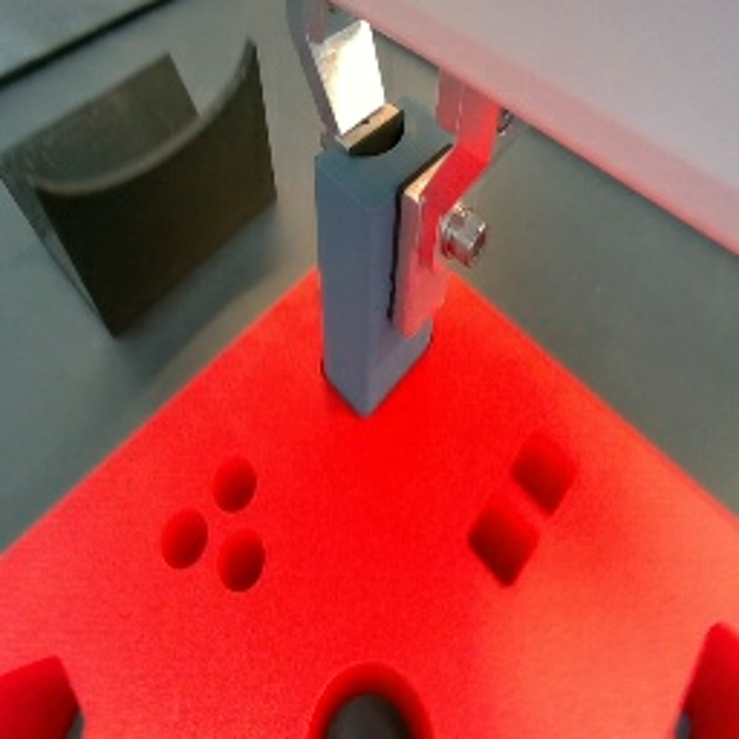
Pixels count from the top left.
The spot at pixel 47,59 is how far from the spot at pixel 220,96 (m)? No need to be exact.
I get 0.24 meters.
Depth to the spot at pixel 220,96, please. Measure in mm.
It's roughly 233 millimeters from the lens.
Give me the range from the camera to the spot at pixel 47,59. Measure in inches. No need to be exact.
Roughly 14 inches.
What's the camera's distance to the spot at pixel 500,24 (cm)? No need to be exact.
About 7 centimeters.
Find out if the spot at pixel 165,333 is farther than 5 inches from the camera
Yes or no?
yes
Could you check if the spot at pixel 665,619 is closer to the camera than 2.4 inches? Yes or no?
no
